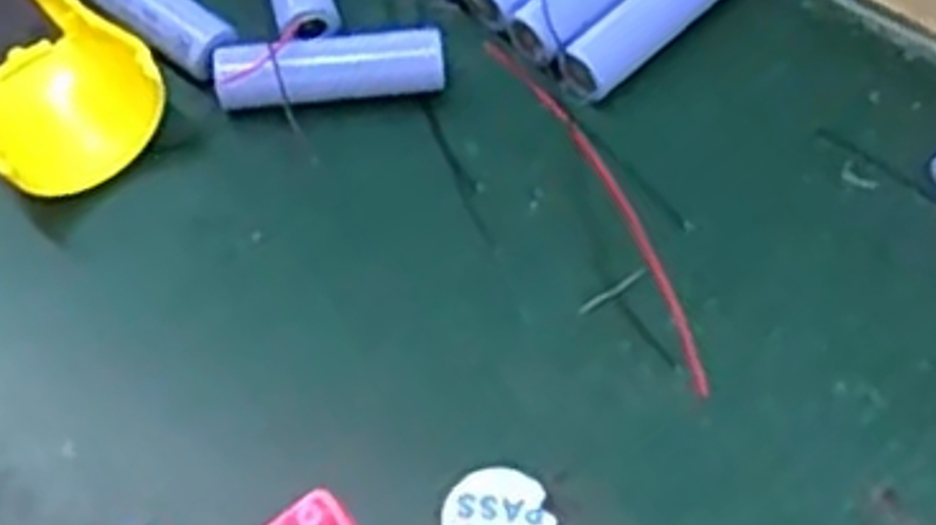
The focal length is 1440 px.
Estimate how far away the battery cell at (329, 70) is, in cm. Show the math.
Opposite edges: (211, 80), (445, 58)
True span ≈ 6.8 cm
Apparent span = √((445 - 211)² + (80 - 58)²) = 235 px
Depth = focal length × true span / apparent span = 1440 × 6.8 / 235 = 41.7 cm
